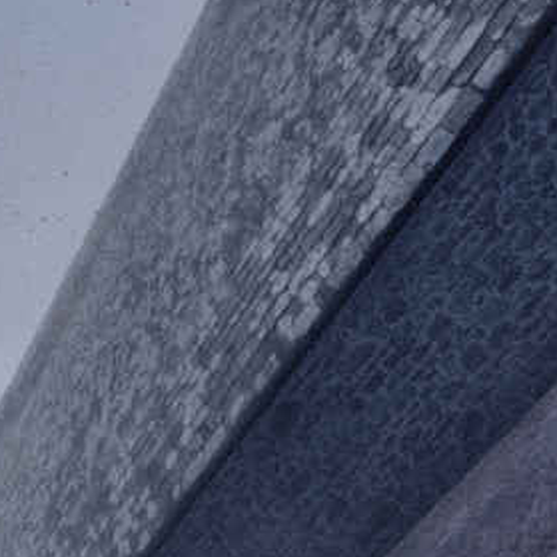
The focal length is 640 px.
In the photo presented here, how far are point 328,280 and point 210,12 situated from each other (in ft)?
28.7

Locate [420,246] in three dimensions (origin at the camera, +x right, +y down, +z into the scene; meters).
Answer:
(1.76, -0.37, 8.36)

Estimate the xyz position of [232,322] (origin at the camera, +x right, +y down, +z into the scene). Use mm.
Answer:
(-764, 729, 10169)

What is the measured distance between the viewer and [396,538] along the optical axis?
9124 millimetres

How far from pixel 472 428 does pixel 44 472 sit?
10.4m

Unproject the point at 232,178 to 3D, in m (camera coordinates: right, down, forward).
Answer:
(-0.86, -1.73, 11.55)

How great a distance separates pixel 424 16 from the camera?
8.99m

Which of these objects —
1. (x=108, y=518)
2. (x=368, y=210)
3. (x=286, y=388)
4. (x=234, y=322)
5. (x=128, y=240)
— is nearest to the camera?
(x=368, y=210)

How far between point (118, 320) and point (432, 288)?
25.1ft

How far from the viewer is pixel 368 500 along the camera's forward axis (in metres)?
9.12

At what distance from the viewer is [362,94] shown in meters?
9.47

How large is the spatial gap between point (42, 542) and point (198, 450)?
6.13 metres

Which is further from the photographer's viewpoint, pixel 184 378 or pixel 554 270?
pixel 184 378

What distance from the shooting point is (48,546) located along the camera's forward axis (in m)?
12.9

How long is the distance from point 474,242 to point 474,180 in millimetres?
745

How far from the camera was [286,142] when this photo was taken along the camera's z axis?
1058 centimetres

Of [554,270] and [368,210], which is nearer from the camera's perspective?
[554,270]

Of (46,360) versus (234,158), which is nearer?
(234,158)

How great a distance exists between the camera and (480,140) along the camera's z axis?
315 inches

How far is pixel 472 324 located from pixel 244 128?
5.63m

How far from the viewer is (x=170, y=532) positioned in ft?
32.5

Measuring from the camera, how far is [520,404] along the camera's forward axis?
839cm

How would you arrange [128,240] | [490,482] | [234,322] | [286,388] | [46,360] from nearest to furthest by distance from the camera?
[490,482] < [286,388] < [234,322] < [128,240] < [46,360]
